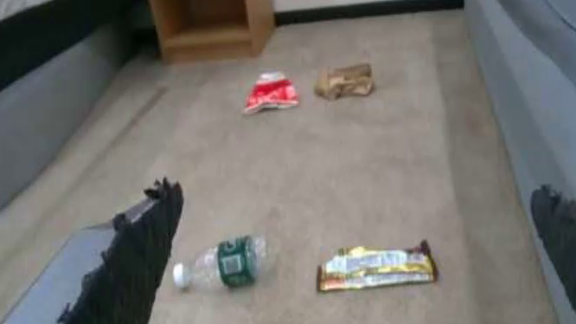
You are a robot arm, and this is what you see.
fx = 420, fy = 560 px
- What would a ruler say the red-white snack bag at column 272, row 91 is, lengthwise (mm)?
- 139 millimetres.
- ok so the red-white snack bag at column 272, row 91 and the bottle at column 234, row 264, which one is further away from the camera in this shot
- The red-white snack bag.
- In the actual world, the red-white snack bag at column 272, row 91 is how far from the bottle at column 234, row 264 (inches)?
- 25.7 inches.
